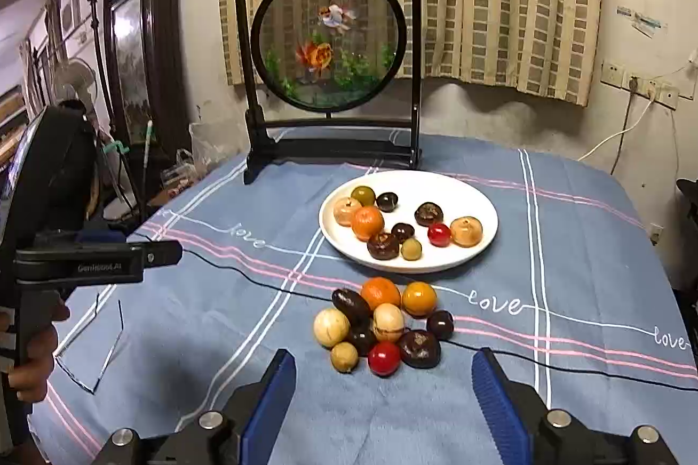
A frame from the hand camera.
(1) Give me the width of the glossy red tomato seen at x=385, y=356, please. Report lengths in millimeters. Roughly is fine. Leave out the unit.
Solution: 31
(2) What is the depth value of the glossy red tomato seen at x=385, y=356 (millimeters)? Roughly is fine. Leave out the unit.
Solution: 300
(3) what's the real distance the glossy red tomato seen at x=385, y=356 to the white plate seen at x=415, y=187
Report lengths in millimeters. Roughly is fine. Leave out the unit.
Solution: 335
